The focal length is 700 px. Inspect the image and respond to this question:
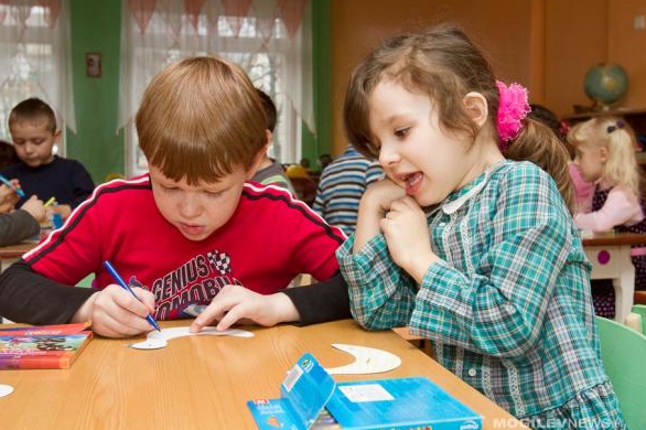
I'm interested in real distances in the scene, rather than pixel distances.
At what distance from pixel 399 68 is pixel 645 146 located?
18.1 feet

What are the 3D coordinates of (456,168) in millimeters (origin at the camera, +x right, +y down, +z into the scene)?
(207, -72, 1084)

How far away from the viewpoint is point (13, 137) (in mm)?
3908

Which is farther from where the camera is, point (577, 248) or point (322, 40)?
point (322, 40)

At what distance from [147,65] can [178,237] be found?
6126 mm

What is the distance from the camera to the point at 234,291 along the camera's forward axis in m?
1.07

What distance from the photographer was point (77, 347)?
0.92 metres

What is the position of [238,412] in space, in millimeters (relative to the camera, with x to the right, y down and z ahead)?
(-84, 197, 698)

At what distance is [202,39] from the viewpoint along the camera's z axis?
709cm

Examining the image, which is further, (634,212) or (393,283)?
(634,212)

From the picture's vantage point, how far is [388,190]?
118cm

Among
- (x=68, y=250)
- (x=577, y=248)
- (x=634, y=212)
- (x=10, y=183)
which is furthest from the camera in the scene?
(x=634, y=212)

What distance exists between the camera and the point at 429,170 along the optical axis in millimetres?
1062

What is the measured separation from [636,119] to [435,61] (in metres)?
5.79

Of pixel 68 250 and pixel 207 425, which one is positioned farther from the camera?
pixel 68 250

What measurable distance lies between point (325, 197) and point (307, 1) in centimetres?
474

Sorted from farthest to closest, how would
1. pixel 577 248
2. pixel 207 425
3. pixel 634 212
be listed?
pixel 634 212, pixel 577 248, pixel 207 425

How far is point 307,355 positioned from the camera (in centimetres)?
73

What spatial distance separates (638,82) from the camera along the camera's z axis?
6098 mm

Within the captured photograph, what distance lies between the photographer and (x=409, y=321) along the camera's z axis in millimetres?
1085

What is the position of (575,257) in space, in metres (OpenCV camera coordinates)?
(0.37, 0.06, 1.02)

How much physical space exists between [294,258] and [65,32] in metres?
6.30

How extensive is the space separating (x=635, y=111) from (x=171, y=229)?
5.49 metres
